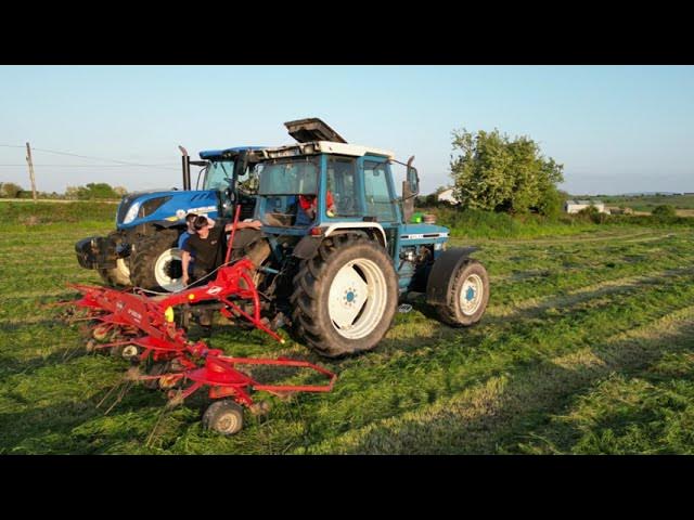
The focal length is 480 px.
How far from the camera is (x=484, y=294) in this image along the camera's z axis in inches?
275

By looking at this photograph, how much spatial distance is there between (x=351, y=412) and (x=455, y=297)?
115 inches

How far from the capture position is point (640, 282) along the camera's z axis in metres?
10.5

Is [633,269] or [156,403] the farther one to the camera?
[633,269]

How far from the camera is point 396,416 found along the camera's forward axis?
3.88m

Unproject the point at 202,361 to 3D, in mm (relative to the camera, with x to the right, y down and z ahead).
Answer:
(-1414, 990, 4730)

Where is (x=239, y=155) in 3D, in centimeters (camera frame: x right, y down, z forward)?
(-198, -192, 888)

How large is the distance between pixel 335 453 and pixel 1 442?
7.95ft

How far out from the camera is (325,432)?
11.8 ft

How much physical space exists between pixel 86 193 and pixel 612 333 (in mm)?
47319

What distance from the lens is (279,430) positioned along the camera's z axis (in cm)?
366

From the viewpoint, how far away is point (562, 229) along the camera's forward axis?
27906 mm

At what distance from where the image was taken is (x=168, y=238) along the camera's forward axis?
24.5 ft

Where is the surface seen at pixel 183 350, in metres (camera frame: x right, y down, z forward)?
(-1.41, 0.78, 4.20)

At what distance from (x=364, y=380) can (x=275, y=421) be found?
108 centimetres

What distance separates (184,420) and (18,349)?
127 inches

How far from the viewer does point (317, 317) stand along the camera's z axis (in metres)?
4.75

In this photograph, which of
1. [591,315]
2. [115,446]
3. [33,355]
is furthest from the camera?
[591,315]

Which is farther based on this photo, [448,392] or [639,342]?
[639,342]

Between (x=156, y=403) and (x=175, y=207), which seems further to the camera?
(x=175, y=207)

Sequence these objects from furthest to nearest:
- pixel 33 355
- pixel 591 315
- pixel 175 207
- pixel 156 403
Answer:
pixel 175 207, pixel 591 315, pixel 33 355, pixel 156 403

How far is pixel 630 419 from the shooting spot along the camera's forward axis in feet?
12.6

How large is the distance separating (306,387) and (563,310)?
5.20 m
